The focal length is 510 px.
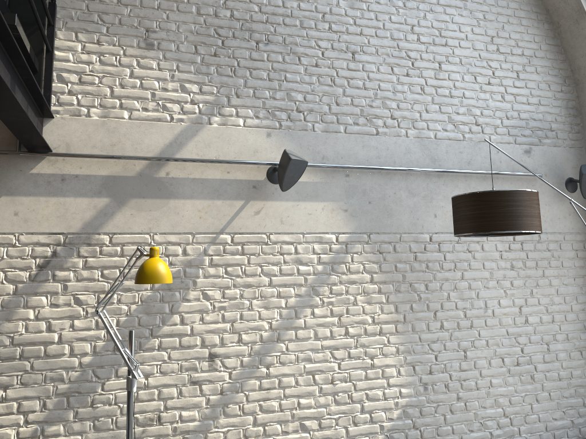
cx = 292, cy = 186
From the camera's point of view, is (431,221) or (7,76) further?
(431,221)

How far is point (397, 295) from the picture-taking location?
3931mm

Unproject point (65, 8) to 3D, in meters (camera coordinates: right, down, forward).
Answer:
(-1.57, -1.23, 3.50)

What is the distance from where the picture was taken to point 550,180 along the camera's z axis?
4.55 metres

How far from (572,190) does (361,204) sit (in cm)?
211

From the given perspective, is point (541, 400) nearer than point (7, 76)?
No

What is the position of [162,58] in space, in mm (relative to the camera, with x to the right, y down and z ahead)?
(-946, -931, 3662)

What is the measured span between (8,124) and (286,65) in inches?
79.6

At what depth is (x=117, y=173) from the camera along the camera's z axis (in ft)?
11.3

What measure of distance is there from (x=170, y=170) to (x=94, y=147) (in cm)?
52

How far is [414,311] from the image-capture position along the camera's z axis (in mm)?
3950

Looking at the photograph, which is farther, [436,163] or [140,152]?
[436,163]

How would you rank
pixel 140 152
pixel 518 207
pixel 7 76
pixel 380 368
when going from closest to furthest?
pixel 7 76 < pixel 518 207 < pixel 140 152 < pixel 380 368

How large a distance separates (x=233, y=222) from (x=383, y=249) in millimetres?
1204

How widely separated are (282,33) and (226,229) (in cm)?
160

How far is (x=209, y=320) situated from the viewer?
11.4ft

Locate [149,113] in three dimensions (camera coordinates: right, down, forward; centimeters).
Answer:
(-101, -52, 357)

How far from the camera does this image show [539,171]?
4533 mm

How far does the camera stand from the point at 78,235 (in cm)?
331

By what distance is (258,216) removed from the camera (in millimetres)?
3690

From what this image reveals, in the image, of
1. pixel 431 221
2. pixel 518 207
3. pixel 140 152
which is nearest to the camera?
pixel 518 207

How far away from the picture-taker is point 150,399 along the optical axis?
3.29 metres

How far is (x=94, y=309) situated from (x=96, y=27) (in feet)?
6.33
